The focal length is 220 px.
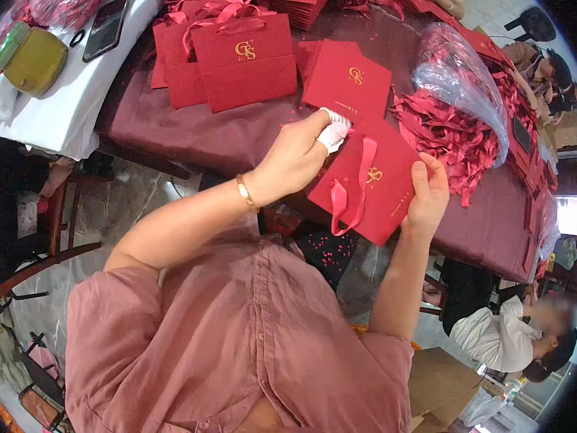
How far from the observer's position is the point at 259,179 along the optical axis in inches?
9.23

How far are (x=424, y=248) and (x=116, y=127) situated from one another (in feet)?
1.657

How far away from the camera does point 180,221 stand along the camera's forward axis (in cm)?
22.9

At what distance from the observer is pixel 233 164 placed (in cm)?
30.6

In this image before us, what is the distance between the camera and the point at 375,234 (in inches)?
11.39

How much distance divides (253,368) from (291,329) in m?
0.095

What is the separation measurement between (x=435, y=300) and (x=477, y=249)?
807 millimetres

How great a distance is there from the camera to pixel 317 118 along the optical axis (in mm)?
231

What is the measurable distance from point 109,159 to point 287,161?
1.185m

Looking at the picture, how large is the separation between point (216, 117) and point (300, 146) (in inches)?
6.00

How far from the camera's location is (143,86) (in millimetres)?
260

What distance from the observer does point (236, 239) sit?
1.514 feet

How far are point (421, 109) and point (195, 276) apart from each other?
0.508 metres

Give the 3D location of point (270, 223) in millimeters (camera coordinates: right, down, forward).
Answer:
(-49, 19, 610)

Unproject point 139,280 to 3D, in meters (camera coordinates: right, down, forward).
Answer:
(-0.165, 0.073, 0.199)

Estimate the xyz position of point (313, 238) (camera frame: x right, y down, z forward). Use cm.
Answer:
(6.3, 5.4, 55.3)

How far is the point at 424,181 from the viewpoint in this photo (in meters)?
0.252

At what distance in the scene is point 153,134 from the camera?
0.273 meters
